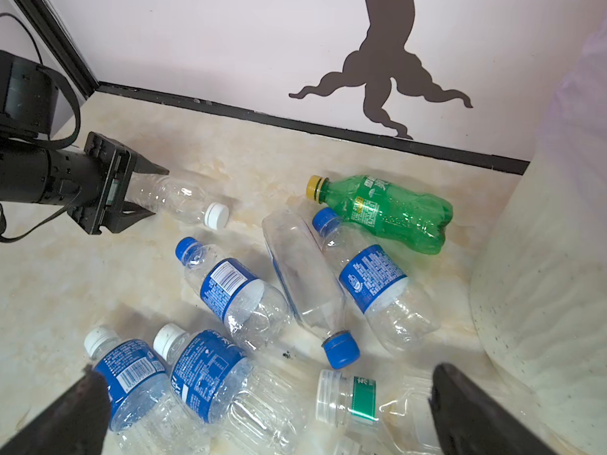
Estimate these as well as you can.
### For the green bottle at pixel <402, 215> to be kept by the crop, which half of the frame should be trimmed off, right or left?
left

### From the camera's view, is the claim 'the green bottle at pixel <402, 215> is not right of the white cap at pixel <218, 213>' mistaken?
yes

